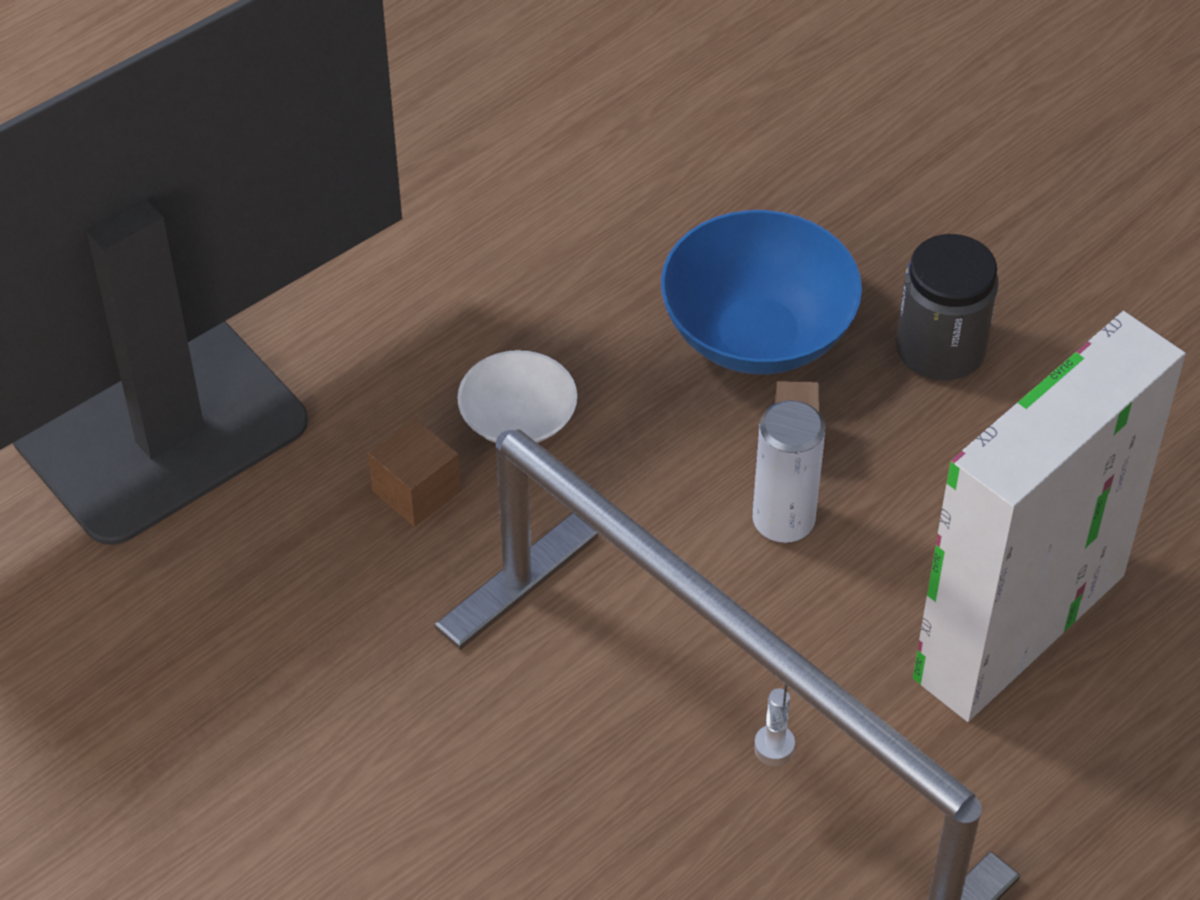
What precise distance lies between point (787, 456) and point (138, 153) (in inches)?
22.28

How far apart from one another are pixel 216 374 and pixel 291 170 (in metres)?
0.23

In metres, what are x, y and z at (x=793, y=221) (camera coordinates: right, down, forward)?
(0.174, -0.205, 2.352)

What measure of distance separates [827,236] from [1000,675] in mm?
460

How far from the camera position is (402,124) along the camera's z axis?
250.8cm

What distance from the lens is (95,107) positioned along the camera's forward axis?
1.97 meters

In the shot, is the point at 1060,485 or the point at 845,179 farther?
the point at 845,179

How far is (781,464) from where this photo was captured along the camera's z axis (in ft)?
6.96

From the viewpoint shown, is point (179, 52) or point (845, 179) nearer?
point (179, 52)

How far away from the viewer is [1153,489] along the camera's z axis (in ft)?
7.36

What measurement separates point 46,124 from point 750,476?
0.68 m

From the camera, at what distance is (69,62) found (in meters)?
2.56

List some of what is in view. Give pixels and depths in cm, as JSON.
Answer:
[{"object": "box", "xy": [1044, 513], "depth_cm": 193.1}, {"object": "bowl", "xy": [760, 290], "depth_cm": 237.3}]

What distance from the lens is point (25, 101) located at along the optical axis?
2.53 m

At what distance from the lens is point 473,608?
84.88 inches

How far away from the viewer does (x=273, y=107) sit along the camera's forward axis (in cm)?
210.1

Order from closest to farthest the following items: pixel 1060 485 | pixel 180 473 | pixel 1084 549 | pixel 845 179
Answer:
pixel 1060 485 → pixel 1084 549 → pixel 180 473 → pixel 845 179

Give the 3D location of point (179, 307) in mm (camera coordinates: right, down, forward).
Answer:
(-344, -116, 2143)
